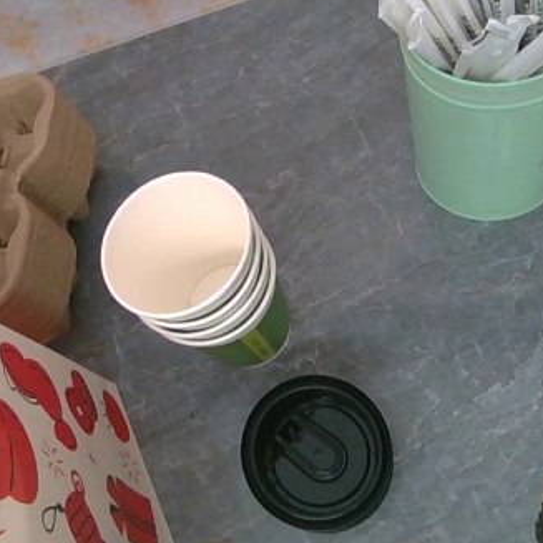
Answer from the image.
What's the z-distance of the black lid at [317, 452] from the camera?
(1) 835 mm
(2) 401 mm
Answer: 2
Width of the black lid at [317, 452] please.
(1) 10 mm
(2) 21 mm
(3) 44 mm
(4) 90 mm
Answer: 4
